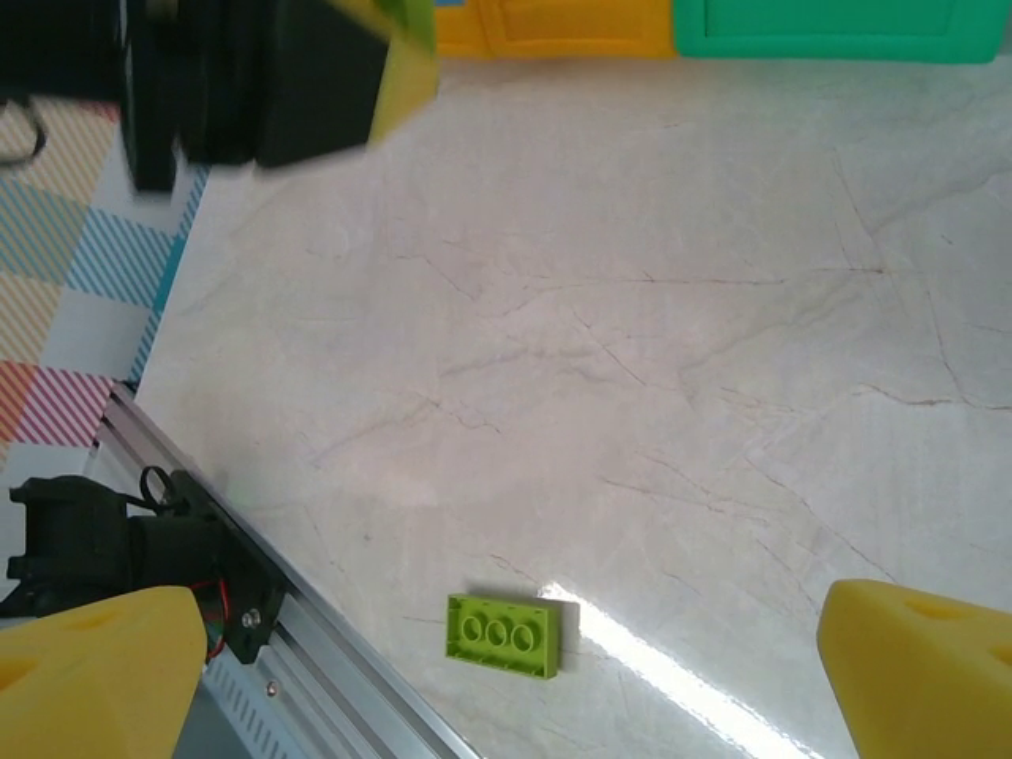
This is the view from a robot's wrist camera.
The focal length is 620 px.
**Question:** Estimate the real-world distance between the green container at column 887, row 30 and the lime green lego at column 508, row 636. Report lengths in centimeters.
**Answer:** 29.6cm

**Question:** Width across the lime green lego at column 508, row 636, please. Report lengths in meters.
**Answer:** 0.033m

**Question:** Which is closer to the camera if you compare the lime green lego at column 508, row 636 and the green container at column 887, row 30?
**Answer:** the green container

